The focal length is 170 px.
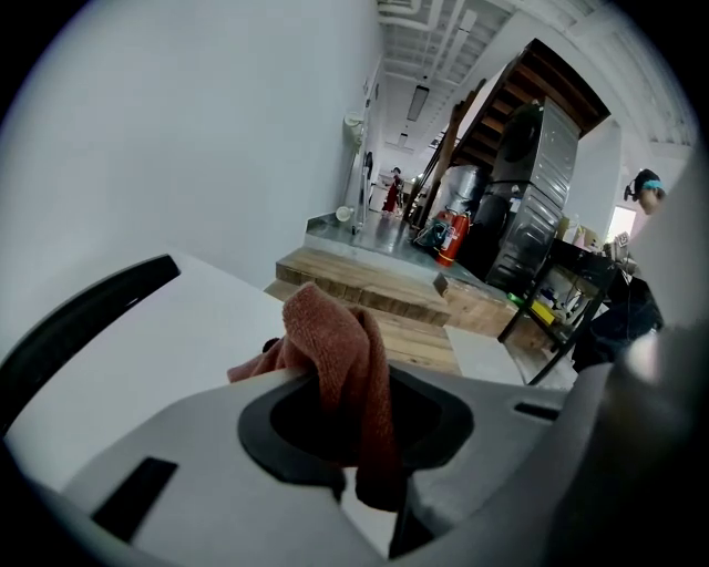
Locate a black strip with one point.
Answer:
[78,322]

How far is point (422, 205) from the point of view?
2.720 metres

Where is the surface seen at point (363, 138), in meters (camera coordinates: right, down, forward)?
(0.087, -1.068, 1.019)

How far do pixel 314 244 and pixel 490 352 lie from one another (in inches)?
57.09

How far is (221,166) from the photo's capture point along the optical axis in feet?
1.142

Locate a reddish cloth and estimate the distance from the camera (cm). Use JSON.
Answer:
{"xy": [337, 342], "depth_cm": 8.3}

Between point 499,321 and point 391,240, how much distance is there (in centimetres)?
114.1

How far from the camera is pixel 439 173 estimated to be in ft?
7.316

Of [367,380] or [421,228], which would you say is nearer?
[367,380]

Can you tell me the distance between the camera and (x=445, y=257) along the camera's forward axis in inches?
48.47

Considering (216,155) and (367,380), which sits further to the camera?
(216,155)

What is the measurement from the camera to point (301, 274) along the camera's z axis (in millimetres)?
870

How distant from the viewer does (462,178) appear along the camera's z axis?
1.523 m

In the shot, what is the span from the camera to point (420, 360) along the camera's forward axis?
25.54 inches

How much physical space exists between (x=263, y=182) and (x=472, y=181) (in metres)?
2.062

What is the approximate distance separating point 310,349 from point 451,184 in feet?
7.676

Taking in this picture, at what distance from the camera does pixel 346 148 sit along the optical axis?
4.263 feet

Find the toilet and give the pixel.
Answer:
(166, 342)

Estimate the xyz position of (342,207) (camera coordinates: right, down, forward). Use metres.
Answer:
(-0.079, -0.626, 1.330)

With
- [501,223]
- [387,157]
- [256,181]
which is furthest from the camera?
[387,157]
